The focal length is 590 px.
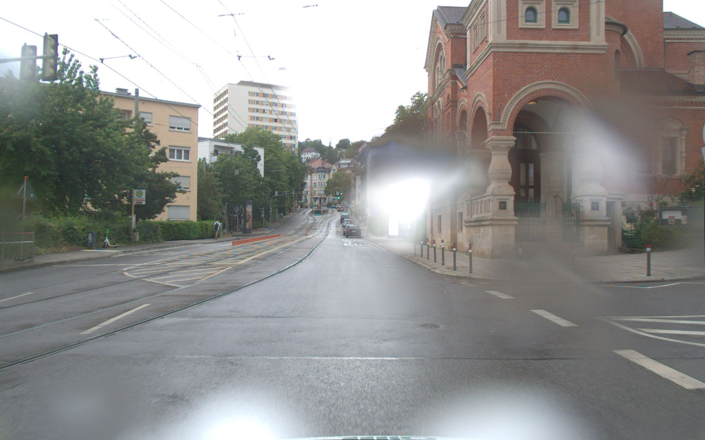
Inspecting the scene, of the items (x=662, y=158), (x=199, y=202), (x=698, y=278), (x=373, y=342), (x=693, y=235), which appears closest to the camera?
(x=373, y=342)

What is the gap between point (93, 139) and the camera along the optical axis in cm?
3417

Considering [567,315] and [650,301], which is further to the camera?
[650,301]

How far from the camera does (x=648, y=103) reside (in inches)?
1078

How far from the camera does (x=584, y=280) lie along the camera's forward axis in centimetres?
1487

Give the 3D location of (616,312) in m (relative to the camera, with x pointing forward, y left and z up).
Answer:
(9.13, -3.98, -1.42)

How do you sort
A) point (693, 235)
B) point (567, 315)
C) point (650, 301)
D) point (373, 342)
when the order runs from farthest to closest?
point (693, 235) > point (650, 301) > point (567, 315) > point (373, 342)

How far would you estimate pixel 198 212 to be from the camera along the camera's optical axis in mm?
58609

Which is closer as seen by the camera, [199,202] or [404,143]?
[404,143]

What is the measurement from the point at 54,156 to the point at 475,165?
75.7 feet

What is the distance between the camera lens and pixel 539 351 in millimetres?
6746

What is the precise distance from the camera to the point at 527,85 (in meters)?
23.0

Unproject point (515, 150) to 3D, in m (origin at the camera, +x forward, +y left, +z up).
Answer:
(27.30, -7.24, 2.89)

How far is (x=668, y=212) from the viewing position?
2202cm

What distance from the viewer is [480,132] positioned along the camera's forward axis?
26548 mm

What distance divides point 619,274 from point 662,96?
15932mm

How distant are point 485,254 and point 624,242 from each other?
5625 mm

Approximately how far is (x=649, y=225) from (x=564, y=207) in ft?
10.1

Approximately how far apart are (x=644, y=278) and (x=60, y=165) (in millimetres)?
31500

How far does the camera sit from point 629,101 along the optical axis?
27.4 meters

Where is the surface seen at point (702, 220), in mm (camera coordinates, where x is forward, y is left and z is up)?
(24888, -14455, -160)

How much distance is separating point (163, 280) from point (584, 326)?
10634mm

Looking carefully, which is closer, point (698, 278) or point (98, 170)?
point (698, 278)
